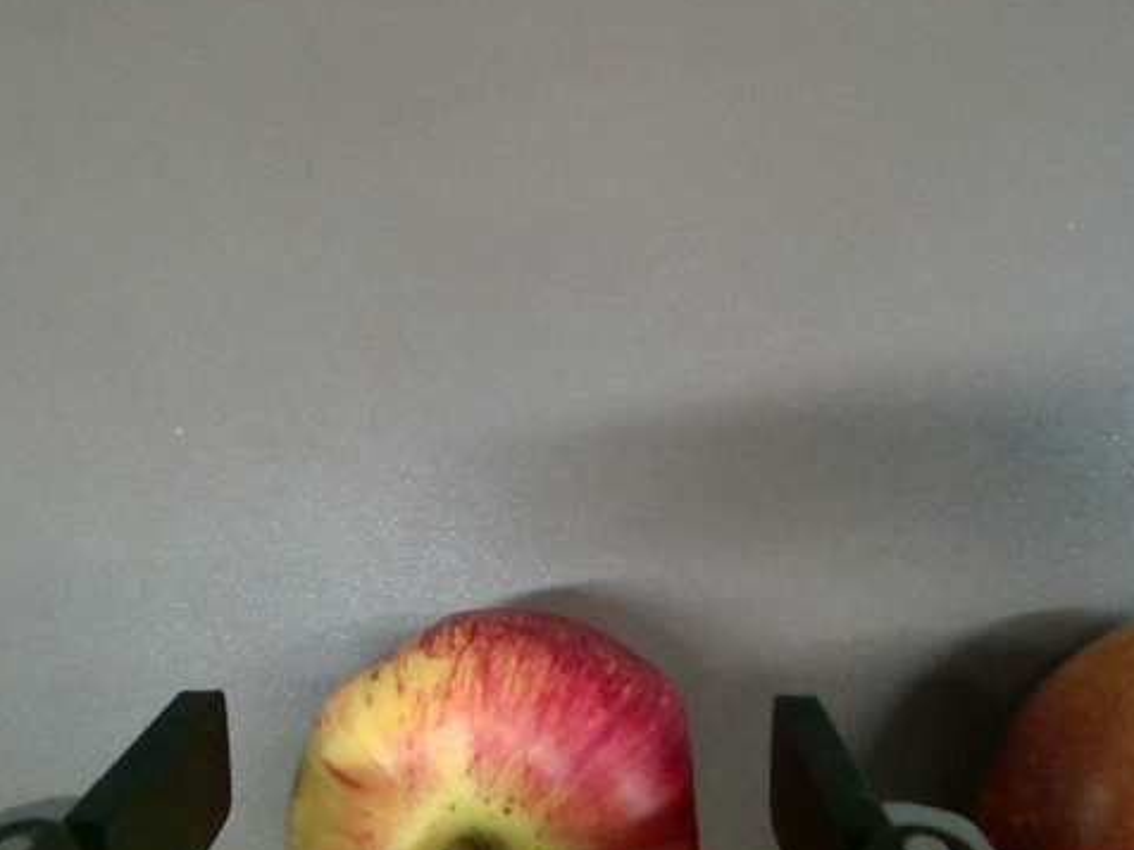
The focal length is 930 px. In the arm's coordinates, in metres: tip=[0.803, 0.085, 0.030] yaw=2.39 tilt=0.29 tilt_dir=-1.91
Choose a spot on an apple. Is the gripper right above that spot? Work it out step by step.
Apple: at (496, 794)
Spot straight below the gripper: (500, 747)
Error right in the picture ≈ 0.005 m
Error up in the picture ≈ -0.001 m
Picture right, in the arm's axes = (cos(yaw), sin(yaw)) = (cos(2.39), sin(2.39)) = (-0.731, 0.683)
Picture up, in the arm's axes = (-sin(yaw), cos(yaw)) = (-0.683, -0.731)
Move = error right × picture right + error up × picture up = 0.005 × (-0.731, 0.683) + (-0.001) × (-0.683, -0.731) = (-0.003, 0.004) m
Goal = tip + move = (0.803, 0.085) + (-0.003, 0.004) = (0.800, 0.089) m
Distance to move = √((-0.003)² + 0.004²) = 0.005 m
Lined up (within 0.02 m)? 0.005 < 0.02, so yes
